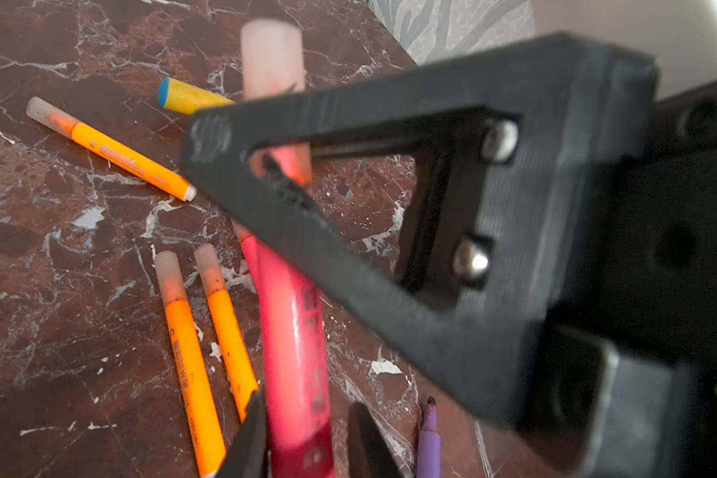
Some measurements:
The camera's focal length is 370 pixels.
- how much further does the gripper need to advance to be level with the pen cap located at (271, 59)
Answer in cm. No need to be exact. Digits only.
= 4
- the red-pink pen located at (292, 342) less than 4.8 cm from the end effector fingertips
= yep
